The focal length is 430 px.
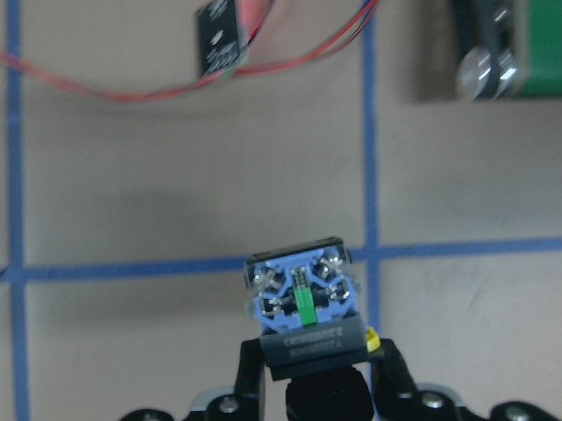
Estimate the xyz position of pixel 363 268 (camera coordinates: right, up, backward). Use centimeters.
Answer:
(5.9, -4.1, -30.4)

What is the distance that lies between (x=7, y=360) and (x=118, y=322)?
75 millimetres

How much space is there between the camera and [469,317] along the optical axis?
31.1cm

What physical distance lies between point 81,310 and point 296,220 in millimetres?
157

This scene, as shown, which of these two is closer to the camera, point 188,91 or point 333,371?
point 333,371

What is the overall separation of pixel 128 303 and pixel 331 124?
18.7cm

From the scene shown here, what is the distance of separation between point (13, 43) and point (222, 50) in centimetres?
14.1

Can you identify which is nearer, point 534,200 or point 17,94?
point 17,94

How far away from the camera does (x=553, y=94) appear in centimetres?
25.2

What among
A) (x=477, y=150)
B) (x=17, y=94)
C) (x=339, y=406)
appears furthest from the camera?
(x=477, y=150)

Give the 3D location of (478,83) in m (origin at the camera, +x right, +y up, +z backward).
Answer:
(0.112, 0.072, -0.241)

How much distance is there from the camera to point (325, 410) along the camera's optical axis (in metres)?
0.138

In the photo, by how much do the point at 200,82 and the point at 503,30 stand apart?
7.43 inches

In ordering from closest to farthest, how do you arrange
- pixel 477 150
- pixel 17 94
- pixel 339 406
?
pixel 339 406
pixel 17 94
pixel 477 150

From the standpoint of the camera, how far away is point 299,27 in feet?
0.987

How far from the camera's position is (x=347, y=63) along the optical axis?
0.304 metres

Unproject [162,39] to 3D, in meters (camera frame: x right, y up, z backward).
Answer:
(-0.081, 0.117, -0.292)

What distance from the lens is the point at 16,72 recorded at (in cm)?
28.3

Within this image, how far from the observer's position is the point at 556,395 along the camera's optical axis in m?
0.317

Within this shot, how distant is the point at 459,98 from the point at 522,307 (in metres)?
0.162

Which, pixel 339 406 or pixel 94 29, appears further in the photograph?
pixel 94 29

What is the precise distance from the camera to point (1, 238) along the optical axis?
282mm

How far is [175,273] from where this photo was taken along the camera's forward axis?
29.2 centimetres
